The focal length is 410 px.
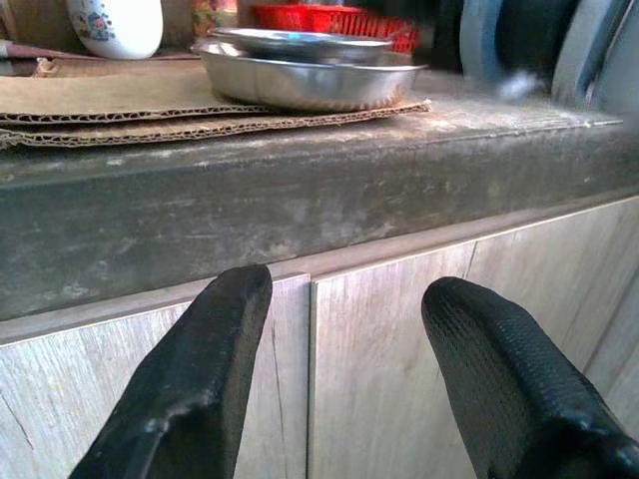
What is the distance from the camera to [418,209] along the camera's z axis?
0.29 meters

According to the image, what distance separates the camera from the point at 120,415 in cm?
5.8

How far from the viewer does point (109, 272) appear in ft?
0.72

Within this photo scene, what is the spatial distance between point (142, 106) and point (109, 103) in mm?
23

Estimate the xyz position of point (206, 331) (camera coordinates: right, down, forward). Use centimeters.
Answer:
(-2.0, 1.6, 7.0)

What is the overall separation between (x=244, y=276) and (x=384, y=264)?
22.2 centimetres

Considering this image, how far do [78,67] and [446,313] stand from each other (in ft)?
1.73

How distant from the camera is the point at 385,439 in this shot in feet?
1.44

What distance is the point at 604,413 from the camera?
0.188ft

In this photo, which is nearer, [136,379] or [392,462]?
[136,379]

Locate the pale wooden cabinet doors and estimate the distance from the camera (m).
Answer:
(389,368), 0.372 m

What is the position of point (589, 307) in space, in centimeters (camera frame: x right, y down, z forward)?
(33.6, 8.7, 51.3)

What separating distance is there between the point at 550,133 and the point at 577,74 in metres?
0.15

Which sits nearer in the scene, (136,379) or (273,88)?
(136,379)

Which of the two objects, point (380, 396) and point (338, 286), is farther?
point (380, 396)

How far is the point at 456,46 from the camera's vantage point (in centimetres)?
61.9

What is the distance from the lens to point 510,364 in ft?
0.21

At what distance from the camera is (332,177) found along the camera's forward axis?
0.821 ft
